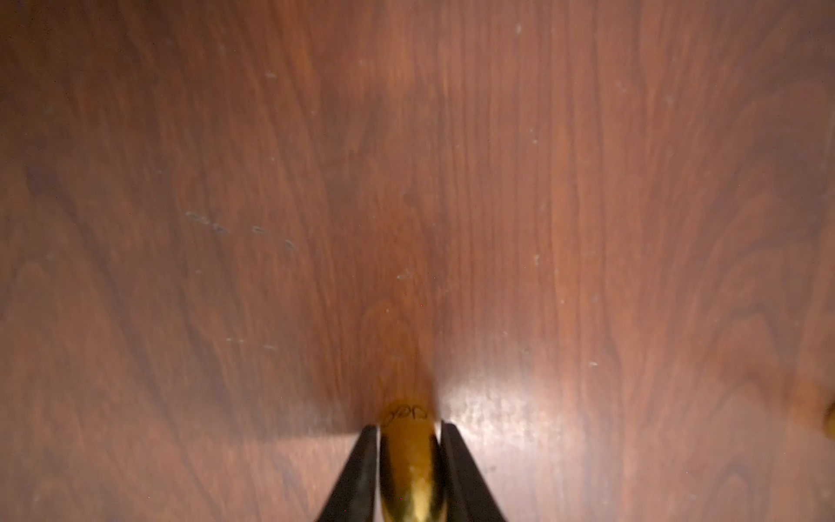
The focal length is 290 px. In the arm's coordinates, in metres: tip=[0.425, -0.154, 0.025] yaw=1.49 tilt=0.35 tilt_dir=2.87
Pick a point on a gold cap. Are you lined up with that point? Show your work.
Gold cap: pixel (408, 460)
Spot straight below the gripper: (411, 434)
Error right in the image ≈ -0.001 m
Error up in the image ≈ 0.005 m (measured in the arm's xy plane; from this camera angle, the point appears below the landing spot)
Image right, in the arm's axes = (cos(yaw), sin(yaw)) = (cos(1.49), sin(1.49)) = (0.081, 0.997)
Image up, in the arm's axes = (-sin(yaw), cos(yaw)) = (-0.997, 0.081)
Move = error right × image right + error up × image up = -0.001 × (0.081, 0.997) + 0.005 × (-0.997, 0.081) = (-0.005, -0.001) m
New position = tip + move = (0.425, -0.154) + (-0.005, -0.001) = (0.420, -0.155) m
Length of the move = √((-0.005)² + (-0.001)²) = 0.005 m
Lined up (within 0.02 m)? 0.005 < 0.02, so yes
